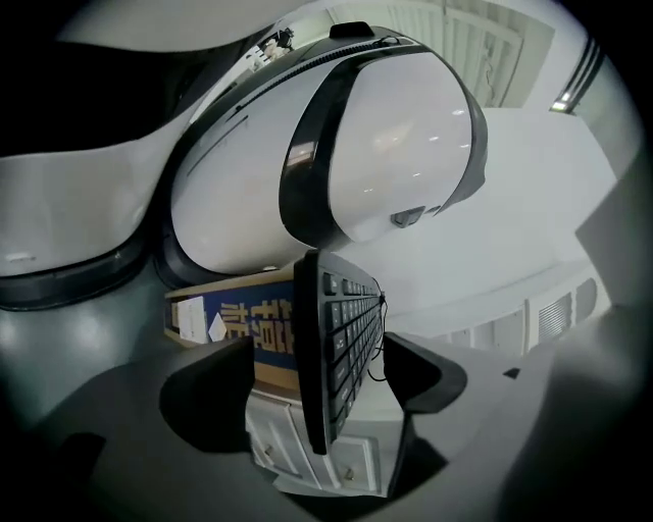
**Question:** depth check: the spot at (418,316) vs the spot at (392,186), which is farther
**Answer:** the spot at (418,316)

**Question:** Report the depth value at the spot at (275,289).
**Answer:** 7.3 inches

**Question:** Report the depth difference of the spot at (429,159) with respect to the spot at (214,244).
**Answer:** -4.6 inches

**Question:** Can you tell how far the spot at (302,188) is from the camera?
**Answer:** 9.8 inches

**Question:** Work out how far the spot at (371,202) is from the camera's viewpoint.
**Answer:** 11.2 inches

